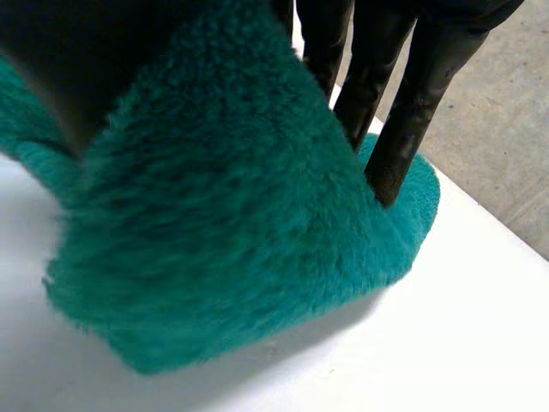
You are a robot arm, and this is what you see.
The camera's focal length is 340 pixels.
Camera distance of pixel (x=470, y=72)? (in cm) A rough figure will do. 61
Pixel (x=528, y=132) — depth? (in cm) A rough figure will do. 54
Tell me the distance from the camera to pixel (x=532, y=69). (in cm) A rough figure will do. 54
how far away is pixel (x=470, y=72) from pixel (x=482, y=154)
(in cm) A rough figure will do. 15
From this vantage point, how far off is pixel (x=492, y=161)? (in cm) A rough figure will do. 57
100 centimetres — is pixel (x=482, y=154) closer than that to the camera? Yep
Depth of pixel (x=485, y=99) from the viewer? (in cm) A rough figure will do. 59
